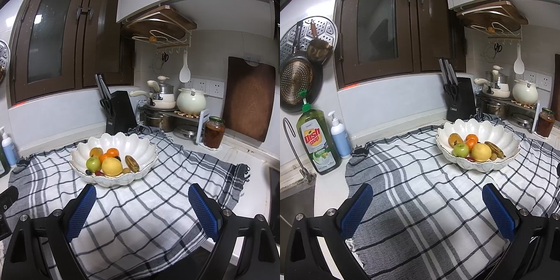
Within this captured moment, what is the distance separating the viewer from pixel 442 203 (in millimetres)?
273

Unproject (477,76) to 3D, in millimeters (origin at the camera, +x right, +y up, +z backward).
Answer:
(373, 427, -750)

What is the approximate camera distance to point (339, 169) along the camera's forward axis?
1.346 ft

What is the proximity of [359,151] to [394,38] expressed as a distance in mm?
533

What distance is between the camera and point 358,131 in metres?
0.52

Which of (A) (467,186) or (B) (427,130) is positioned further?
(B) (427,130)

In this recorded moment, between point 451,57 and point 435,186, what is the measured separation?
0.74m

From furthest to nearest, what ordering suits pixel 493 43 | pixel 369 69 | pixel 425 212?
pixel 493 43, pixel 369 69, pixel 425 212

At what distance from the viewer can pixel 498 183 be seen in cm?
29.7

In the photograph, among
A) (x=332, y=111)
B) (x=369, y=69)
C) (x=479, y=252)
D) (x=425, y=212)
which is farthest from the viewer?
(x=369, y=69)

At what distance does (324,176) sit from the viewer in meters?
0.38

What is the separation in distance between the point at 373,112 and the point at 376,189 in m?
0.33

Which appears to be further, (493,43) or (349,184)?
(493,43)

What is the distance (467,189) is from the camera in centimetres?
29.8

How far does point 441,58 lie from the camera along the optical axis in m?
0.52

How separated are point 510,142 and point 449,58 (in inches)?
23.53

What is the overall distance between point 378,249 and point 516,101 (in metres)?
0.84

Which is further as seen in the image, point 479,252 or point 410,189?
point 410,189

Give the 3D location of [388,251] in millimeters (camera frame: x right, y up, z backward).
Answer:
(-62, -205, -178)

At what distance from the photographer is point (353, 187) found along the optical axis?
319mm

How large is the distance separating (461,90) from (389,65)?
0.35 meters

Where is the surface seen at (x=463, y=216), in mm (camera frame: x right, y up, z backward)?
(91, -161, -234)

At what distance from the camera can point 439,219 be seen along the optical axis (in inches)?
9.33
